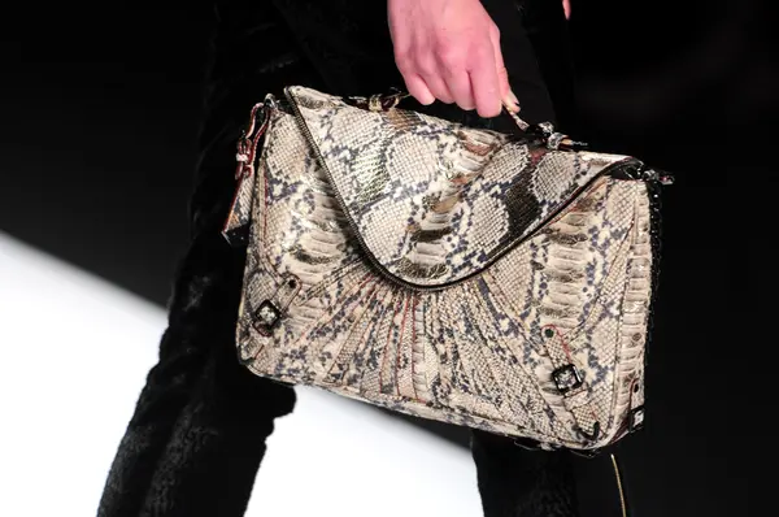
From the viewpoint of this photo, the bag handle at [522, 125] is 4 feet away.
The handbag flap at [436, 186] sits 4 feet from the camera.
